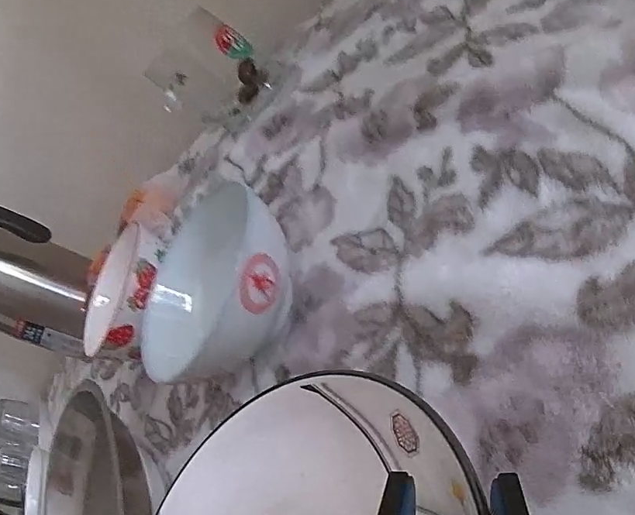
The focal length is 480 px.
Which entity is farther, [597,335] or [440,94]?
[440,94]

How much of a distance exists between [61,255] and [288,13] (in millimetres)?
386

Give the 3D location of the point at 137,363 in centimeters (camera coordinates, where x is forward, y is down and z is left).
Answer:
(41.6, 8.8, 17.1)

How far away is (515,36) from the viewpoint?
22.6cm

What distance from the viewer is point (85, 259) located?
57.0 centimetres

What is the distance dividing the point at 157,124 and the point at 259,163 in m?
0.282

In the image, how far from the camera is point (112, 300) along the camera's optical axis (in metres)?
0.407

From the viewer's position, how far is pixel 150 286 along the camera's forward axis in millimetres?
336

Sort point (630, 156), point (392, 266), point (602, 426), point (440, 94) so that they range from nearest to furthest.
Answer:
point (602, 426)
point (630, 156)
point (392, 266)
point (440, 94)

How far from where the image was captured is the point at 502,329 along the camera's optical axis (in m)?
0.156

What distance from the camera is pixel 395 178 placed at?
238 mm

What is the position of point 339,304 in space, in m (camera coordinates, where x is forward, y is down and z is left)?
(0.223, 0.022, -0.011)

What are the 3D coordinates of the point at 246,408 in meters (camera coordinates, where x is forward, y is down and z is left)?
(0.195, 0.062, 0.032)

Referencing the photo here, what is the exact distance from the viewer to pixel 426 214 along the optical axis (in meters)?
0.210

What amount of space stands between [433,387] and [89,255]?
63.9cm

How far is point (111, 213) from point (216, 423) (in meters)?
0.475

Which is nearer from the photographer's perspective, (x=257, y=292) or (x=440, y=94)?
(x=257, y=292)

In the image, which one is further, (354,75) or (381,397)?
(354,75)

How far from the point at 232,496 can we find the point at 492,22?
0.286 meters

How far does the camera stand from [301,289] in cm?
25.7

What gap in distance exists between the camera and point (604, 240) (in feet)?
0.464

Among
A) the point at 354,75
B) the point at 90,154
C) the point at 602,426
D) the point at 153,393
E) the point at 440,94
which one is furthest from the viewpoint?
the point at 90,154

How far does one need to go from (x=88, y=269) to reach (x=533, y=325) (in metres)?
0.548
